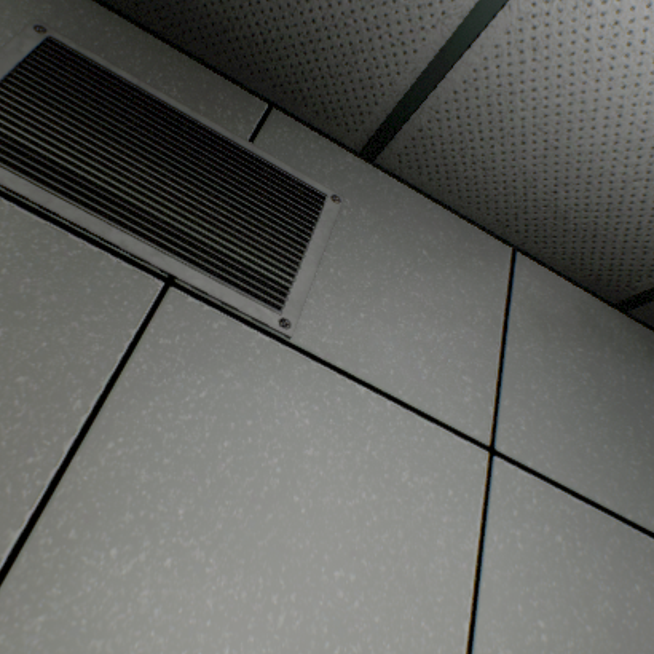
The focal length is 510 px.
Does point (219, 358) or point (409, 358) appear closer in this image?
point (219, 358)

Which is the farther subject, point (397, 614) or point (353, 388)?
point (353, 388)

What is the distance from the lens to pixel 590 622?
1348mm

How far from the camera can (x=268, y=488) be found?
3.59 feet

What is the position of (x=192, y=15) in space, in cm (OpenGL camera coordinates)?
(-37, 85, -129)

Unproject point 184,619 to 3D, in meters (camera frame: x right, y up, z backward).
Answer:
(-0.26, -0.52, -0.94)

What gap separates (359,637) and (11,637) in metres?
0.64

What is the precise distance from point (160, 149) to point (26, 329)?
57cm

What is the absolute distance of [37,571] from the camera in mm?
855

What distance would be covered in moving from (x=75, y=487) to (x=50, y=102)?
91cm

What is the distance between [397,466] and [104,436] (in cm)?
67

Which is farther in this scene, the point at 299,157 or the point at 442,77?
the point at 299,157

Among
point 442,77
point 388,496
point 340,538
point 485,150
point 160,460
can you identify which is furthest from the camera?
point 485,150

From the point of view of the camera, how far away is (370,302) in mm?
1398

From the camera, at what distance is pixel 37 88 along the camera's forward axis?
1147 mm

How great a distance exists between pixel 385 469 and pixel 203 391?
18.2 inches

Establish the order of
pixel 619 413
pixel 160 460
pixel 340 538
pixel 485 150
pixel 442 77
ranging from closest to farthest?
pixel 160 460
pixel 340 538
pixel 442 77
pixel 485 150
pixel 619 413

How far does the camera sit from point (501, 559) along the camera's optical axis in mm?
1297

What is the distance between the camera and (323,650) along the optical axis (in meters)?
1.04

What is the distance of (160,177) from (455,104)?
792 millimetres

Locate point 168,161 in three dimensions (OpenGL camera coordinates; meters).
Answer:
(-0.41, 0.43, -1.25)

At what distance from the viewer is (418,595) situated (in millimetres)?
1167

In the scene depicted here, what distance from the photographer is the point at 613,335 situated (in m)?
1.81
